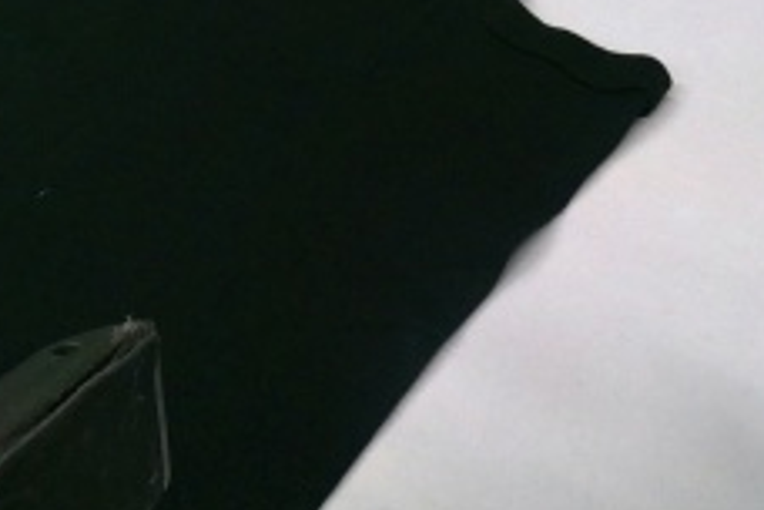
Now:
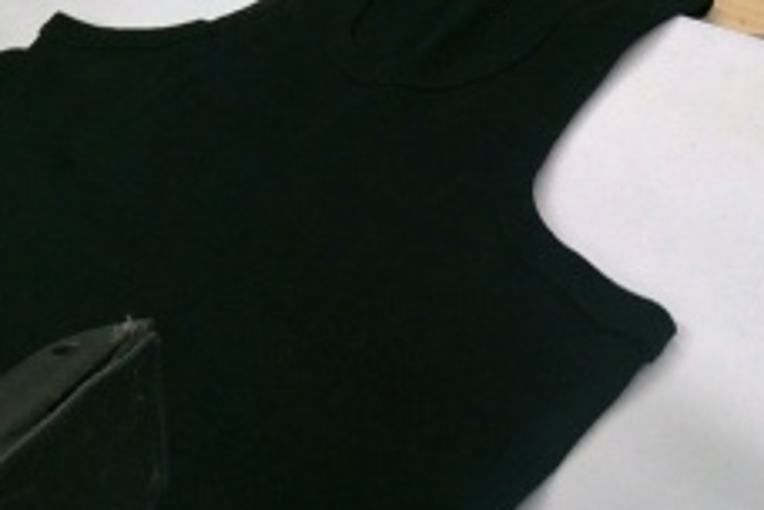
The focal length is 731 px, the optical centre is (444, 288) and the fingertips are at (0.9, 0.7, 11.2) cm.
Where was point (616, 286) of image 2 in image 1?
[607, 52]
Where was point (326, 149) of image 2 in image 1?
out of view
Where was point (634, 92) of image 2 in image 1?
out of view
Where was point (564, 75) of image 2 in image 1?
out of view
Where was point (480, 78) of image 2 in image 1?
out of view
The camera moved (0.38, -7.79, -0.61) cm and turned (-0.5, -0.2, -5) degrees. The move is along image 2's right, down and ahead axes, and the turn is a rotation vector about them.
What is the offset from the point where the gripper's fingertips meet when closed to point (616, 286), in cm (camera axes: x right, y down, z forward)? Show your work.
In image 1: (607, 52)
Lens distortion: small
Without the rotation = (607, 52) rotated by (0.5, 0.2, 5) degrees = (630, 60)
Parallax in y = 60 - 286 = -226 px
Pixels from centre = 60 - 288 = -228 px
Depth = (focal length * move down - pixels from centre * move ahead) / parallax = (731 * (-7.79) - (-228) * (-0.61)) / (-226) = (-5694.49 - 139.08) / (-226) = -5833.57 / (-226) = 25.8 cm
Right of the camera = (x - centre x) * depth / focal length = (616 - 444) * 25.8 / 731 = 6.1 cm
Down from the camera = (y - centre y) * depth / focal length = (286 - 288) * 25.8 / 731 = -0.1 cm
From the fingertips = (right, down, depth) - fingertips = (6.1, -0.1, 25.8) - (0.9, 0.7, 11.2) = (5.2, -0.8, 14.6) cm
Would the fingertips close on that exact spot? no
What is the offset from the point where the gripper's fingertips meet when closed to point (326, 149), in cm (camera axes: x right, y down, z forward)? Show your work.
In image 1: out of view, so can't triangulate
Depth by eye ~ 32.6 cm
Right of the camera = (x - centre x) * depth / focal length = (326 - 444) * 32.6 / 731 = -5.3 cm
Down from the camera = (y - centre y) * depth / focal length = (149 - 288) * 32.6 / 731 = -6.2 cm
From the fingertips = (right, down, depth) - fingertips = (-5.3, -6.2, 32.6) - (0.9, 0.7, 11.2) = (-6.2, -6.9, 21.4) cm
Would the fingertips close on that exact spot? no
